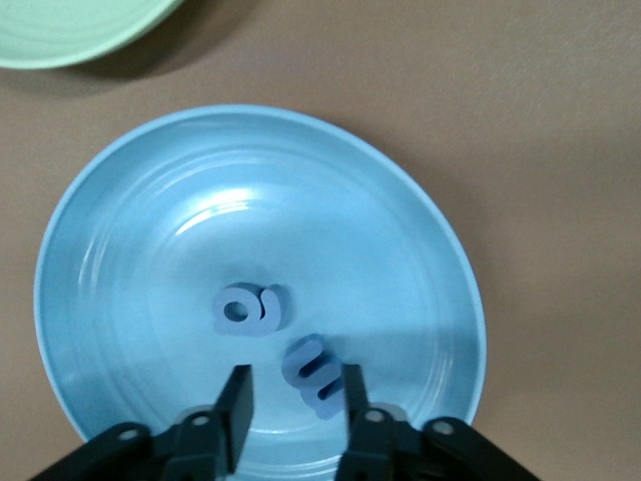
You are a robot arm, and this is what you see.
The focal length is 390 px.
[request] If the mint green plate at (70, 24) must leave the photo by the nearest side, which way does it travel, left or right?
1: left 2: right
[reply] 1
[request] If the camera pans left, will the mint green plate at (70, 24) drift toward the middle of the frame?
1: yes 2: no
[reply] 1
